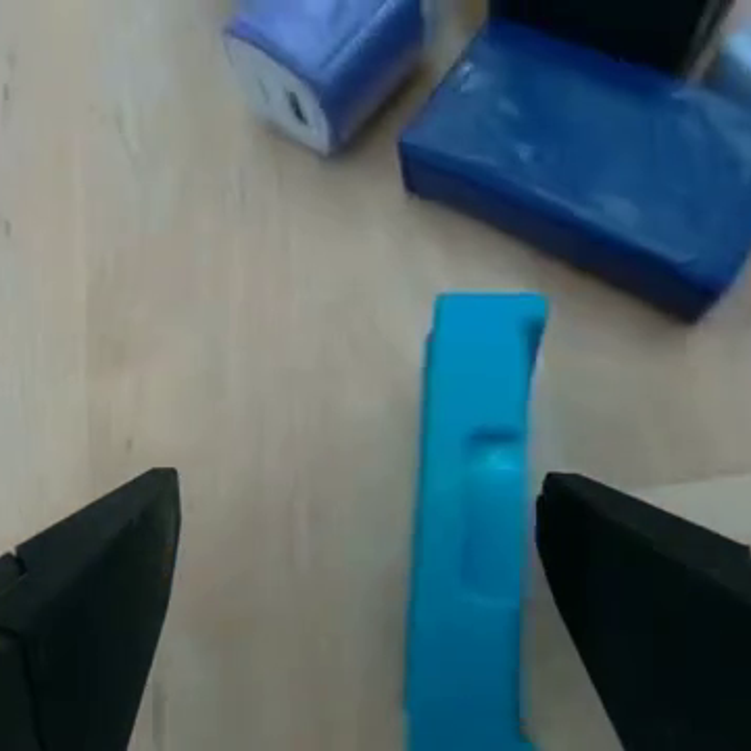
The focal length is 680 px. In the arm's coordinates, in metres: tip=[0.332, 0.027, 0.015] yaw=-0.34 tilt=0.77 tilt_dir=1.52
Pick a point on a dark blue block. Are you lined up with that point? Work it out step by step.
Dark blue block: at (610, 170)
Spot straight below the gripper: (369, 512)
Offset right in the image ≈ 0.046 m
Offset up in the image ≈ 0.053 m
Image right, in the arm's axes = (cos(yaw), sin(yaw)) = (cos(-0.34), sin(-0.34)) = (0.943, -0.333)
Image up, in the arm's axes = (-sin(yaw), cos(yaw)) = (0.333, 0.943)
Move = offset right × image right + offset up × image up = 0.046 × (0.943, -0.333) + 0.053 × (0.333, 0.943) = (0.061, 0.035) m
Goal = tip + move = (0.332, 0.027) + (0.061, 0.035) = (0.393, 0.062) m
Distance to move = √(0.061² + 0.035²) = 0.070 m
Lined up (within 0.02 m)? 0.070 ≥ 0.02, so no
